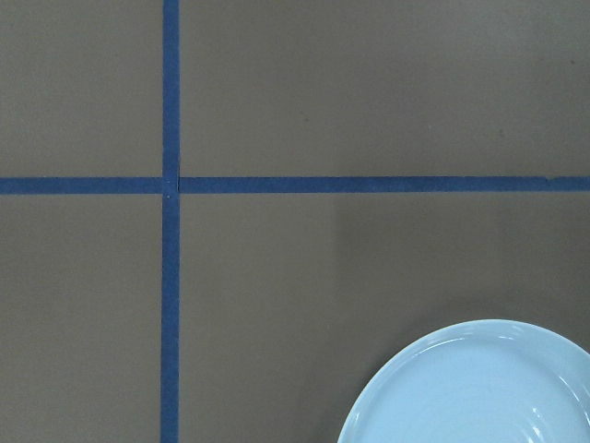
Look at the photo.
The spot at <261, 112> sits 25.8 cm from the camera.
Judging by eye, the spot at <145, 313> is 24.0 cm from the camera.
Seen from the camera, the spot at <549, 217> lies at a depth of 26.5 cm.
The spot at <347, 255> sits 25.4 cm from the camera.
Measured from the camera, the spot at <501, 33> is 27.4 cm away.
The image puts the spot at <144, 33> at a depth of 25.6 cm.
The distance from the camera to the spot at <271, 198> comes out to 25.3 cm.
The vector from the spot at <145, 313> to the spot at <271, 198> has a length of 9.5 cm.
